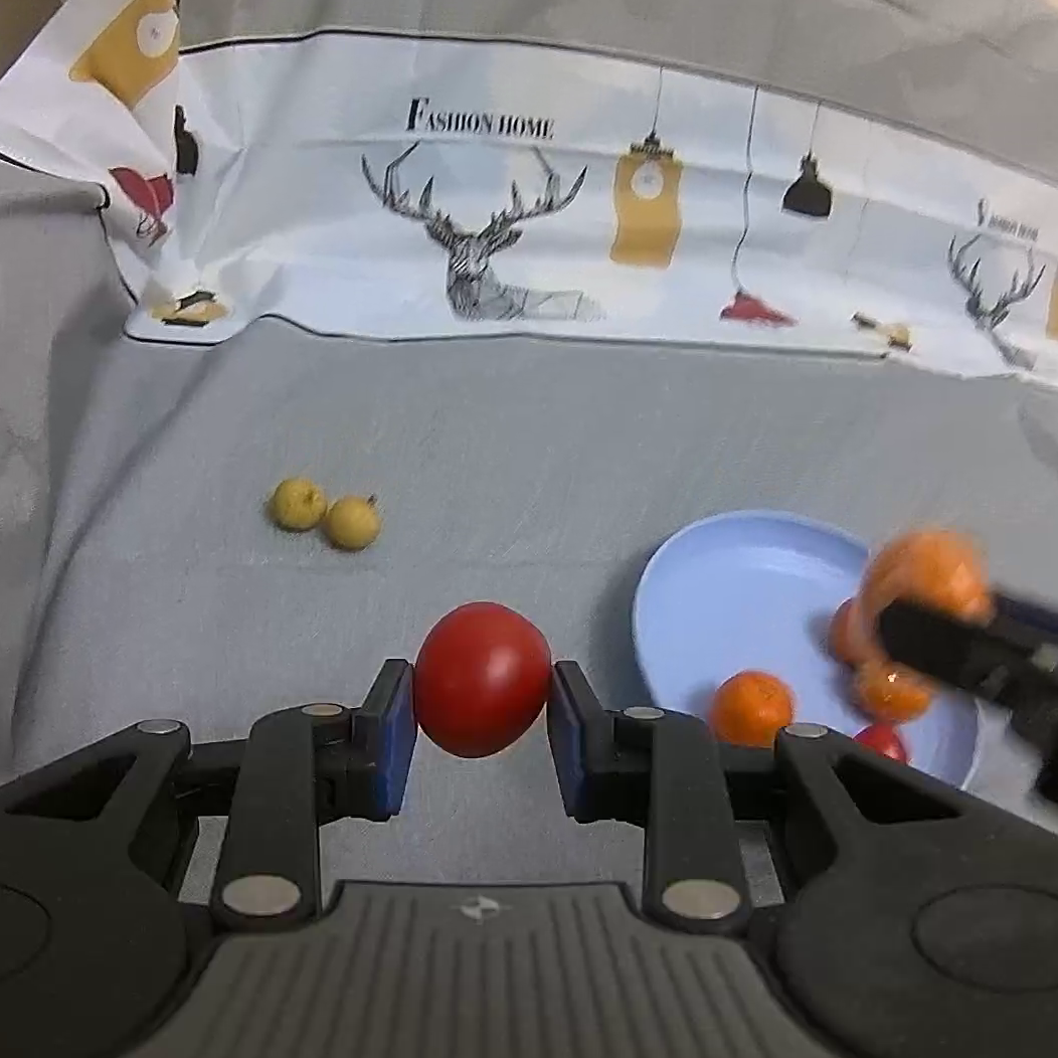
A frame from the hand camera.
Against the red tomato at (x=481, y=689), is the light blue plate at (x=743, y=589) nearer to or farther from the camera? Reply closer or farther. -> farther
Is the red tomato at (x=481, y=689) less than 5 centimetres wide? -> Yep
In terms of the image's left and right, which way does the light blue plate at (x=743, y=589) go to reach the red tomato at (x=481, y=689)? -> left
